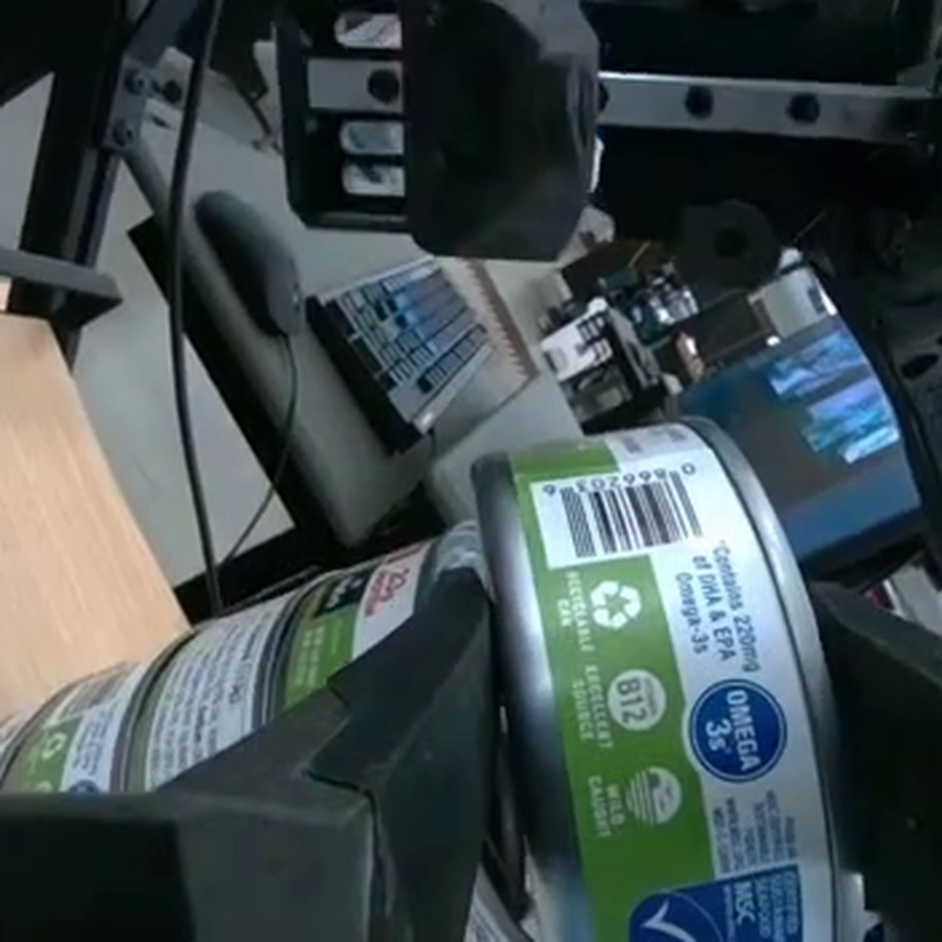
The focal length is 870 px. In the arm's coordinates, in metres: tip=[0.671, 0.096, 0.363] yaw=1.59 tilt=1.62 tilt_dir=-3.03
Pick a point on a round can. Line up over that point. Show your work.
Round can: at (673, 702)
Going straight down, the gripper lands: left of the picture
Offset right in the picture ~ 0.001 m
Offset up in the picture ~ -0.022 m
Picture right, in the arm's axes = (cos(yaw), sin(yaw)) = (cos(1.59), sin(1.59)) = (-0.019, 1.000)
Picture up, in the arm's axes = (-sin(yaw), cos(yaw)) = (-1.000, -0.019)
Move = offset right * picture right + offset up * picture up = 0.001 * (-0.019, 1.000) + (-0.022) * (-1.000, -0.019) = (0.022, 0.001) m
New position = tip + move = (0.671, 0.096) + (0.022, 0.001) = (0.693, 0.097) m
Length of the move = sqrt(0.022**2 + 0.001**2) = 0.022 m
Lined up to begin with (within 0.02 m)? 0.022 >= 0.02, so no
